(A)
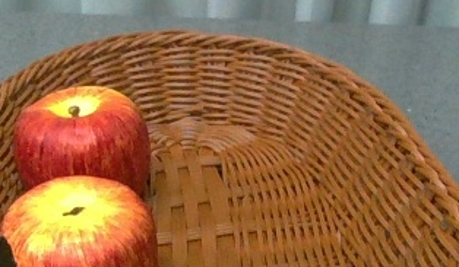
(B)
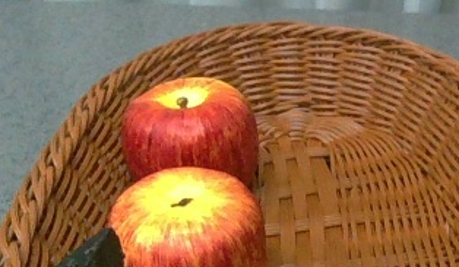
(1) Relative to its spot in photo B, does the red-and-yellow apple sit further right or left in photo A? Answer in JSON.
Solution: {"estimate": "left"}
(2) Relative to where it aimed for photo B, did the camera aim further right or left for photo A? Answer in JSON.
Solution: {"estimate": "right"}
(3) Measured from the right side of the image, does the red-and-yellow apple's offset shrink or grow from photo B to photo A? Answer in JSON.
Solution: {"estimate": "grow"}
